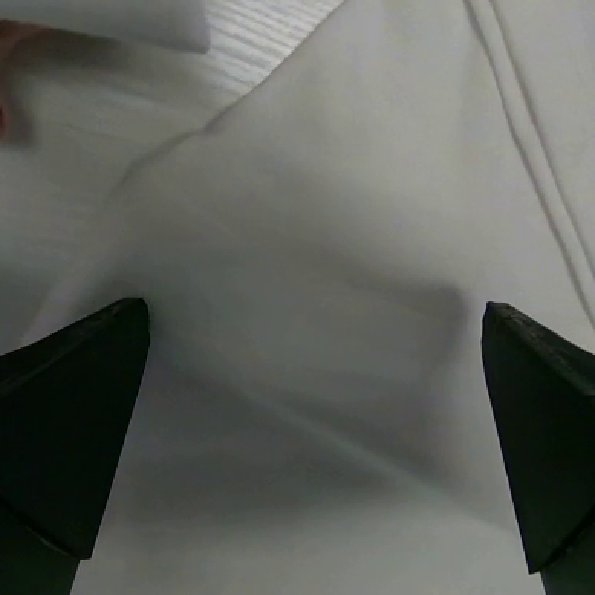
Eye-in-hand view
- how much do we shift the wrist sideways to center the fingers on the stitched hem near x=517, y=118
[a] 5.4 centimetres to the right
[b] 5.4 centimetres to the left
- a
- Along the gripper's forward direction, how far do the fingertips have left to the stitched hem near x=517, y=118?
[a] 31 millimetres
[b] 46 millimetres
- b
